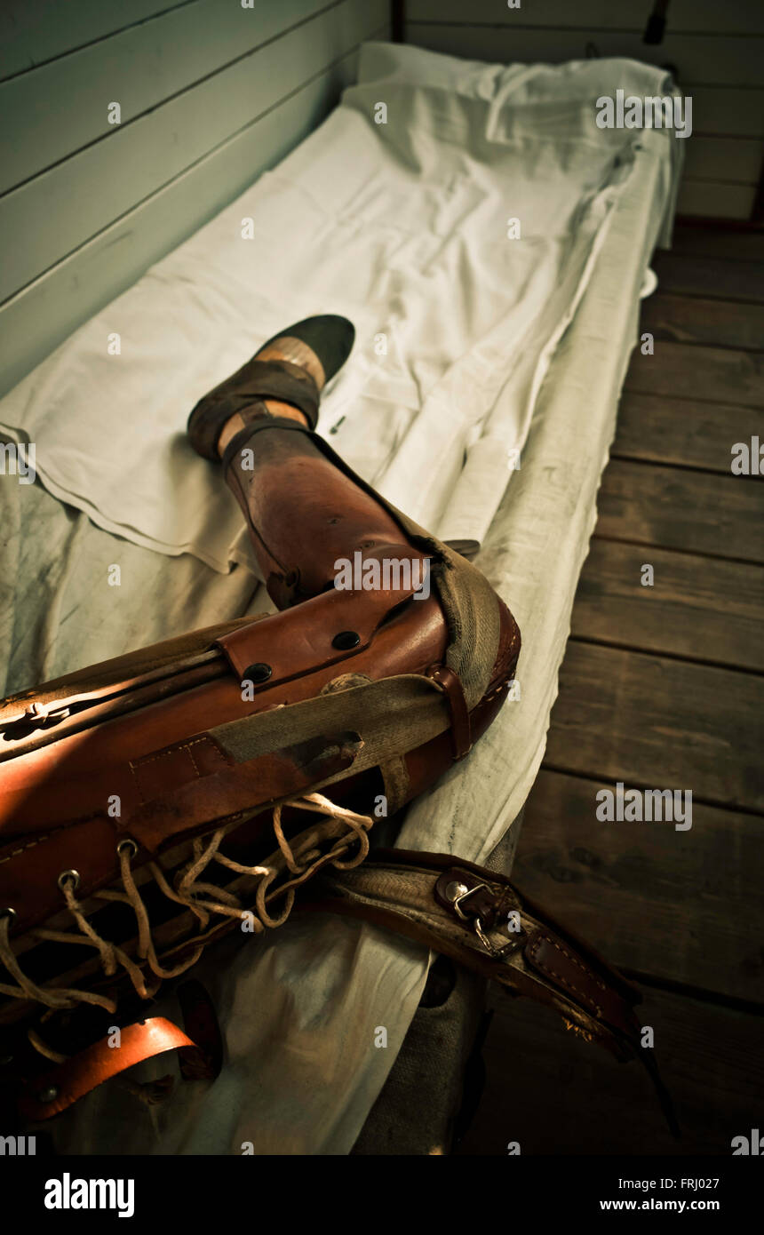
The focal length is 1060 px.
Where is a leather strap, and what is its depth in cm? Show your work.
Pixel: (495, 943)
Endpoints: (332, 872), (672, 1109)
Apparent size = √((672 − 332)² + (1109 − 872)²) = 414 px
Actual size ≈ 27.4 cm
Depth = focal length × actual size / apparent size = 1060 × 27.4 / 414 = 70.2 cm
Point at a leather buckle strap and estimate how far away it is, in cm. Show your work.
Pixel: (481, 909)
Endpoints: (442, 874), (520, 945)
Apparent size = √((520 − 442)² + (945 − 874)²) = 105 px
Actual size ≈ 6.9 cm
Depth = focal length × actual size / apparent size = 1060 × 6.9 / 105 = 69.7 cm
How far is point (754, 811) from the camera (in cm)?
99.5
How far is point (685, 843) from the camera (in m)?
0.977
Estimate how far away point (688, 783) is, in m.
1.026
